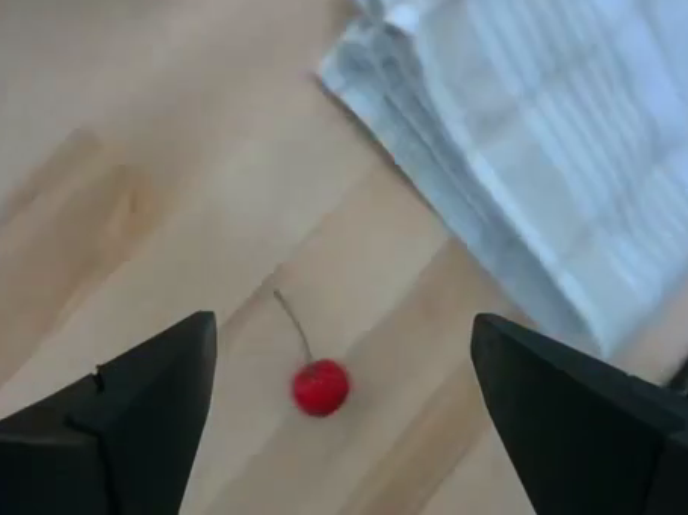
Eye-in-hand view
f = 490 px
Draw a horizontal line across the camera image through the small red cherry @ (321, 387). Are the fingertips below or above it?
Above.
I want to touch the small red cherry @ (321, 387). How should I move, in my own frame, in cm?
0.2 cm to the left, then 6.9 cm down, then 7.6 cm forward.
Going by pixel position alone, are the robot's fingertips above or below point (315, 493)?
Above.
